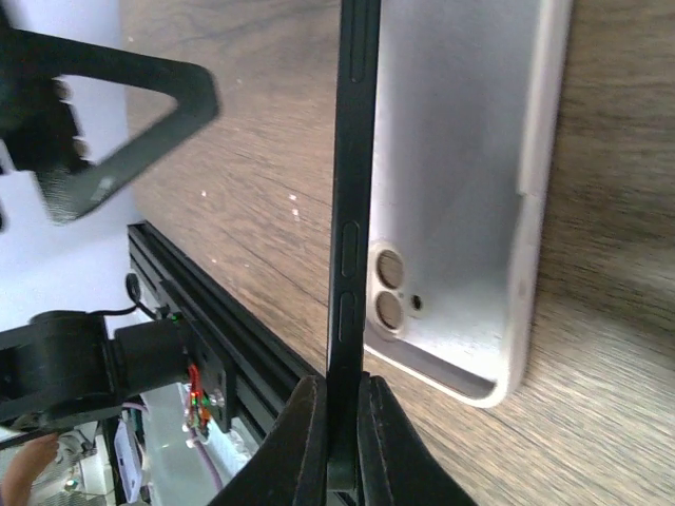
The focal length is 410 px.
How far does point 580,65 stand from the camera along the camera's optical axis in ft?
0.340

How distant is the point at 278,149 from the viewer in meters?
0.230

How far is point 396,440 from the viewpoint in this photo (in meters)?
0.063

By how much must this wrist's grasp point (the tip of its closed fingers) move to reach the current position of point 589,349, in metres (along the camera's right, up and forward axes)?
(0.067, 0.008, 0.016)

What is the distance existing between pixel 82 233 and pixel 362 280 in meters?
0.628

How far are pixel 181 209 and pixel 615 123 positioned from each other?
0.359 metres

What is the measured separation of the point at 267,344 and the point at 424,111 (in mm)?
193

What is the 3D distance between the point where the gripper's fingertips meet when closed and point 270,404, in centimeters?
20.6

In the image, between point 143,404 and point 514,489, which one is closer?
point 514,489

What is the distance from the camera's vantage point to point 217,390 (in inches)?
13.19

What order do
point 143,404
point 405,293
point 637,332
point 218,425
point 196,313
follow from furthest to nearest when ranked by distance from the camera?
point 143,404 → point 196,313 → point 218,425 → point 405,293 → point 637,332

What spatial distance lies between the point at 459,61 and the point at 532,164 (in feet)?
0.139

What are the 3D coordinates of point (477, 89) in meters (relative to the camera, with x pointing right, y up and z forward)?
(0.044, 0.051, 0.128)

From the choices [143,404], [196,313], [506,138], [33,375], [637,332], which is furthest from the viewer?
[143,404]

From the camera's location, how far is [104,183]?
143 mm

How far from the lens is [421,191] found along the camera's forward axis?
0.151m

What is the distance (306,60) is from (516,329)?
154 millimetres

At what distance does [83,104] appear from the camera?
54.8 centimetres

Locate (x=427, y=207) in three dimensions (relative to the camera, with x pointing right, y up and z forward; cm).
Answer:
(3.4, 1.7, 15.0)

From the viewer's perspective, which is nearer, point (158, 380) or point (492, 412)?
point (492, 412)

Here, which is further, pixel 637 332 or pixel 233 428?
pixel 233 428

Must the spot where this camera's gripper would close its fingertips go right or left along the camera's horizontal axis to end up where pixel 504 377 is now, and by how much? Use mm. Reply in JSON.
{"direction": "right", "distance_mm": 51}

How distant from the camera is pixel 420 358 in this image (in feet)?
0.519

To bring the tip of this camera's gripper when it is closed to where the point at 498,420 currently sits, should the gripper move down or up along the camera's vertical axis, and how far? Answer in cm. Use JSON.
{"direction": "down", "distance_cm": 2.2}

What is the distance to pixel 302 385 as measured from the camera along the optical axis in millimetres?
85

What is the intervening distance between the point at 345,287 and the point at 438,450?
11.1 cm

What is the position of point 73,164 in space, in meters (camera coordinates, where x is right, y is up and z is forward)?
(-0.093, 0.031, 0.145)
